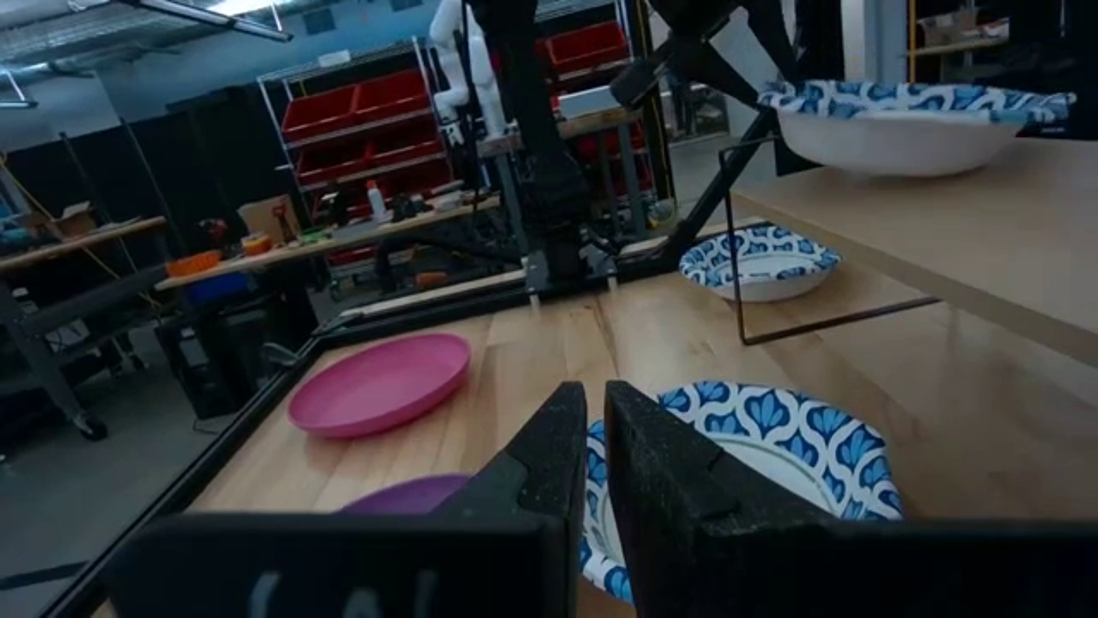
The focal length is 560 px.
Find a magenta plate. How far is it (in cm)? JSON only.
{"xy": [386, 385], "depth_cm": 61.4}
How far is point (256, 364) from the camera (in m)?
2.950
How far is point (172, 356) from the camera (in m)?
2.864
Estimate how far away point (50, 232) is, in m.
3.454
